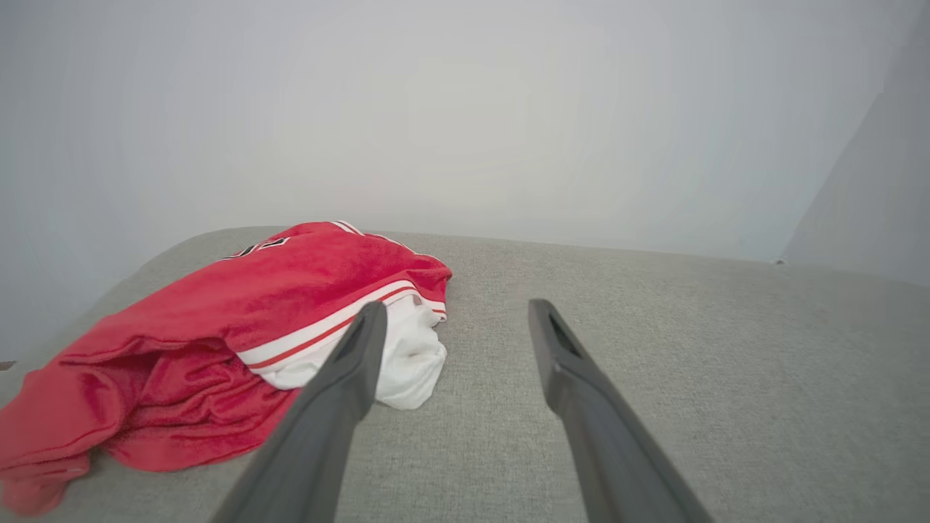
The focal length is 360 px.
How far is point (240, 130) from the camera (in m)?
0.535
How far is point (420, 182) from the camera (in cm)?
57.7
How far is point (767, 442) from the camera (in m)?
0.222
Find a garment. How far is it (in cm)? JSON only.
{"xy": [150, 391], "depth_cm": 18.9}
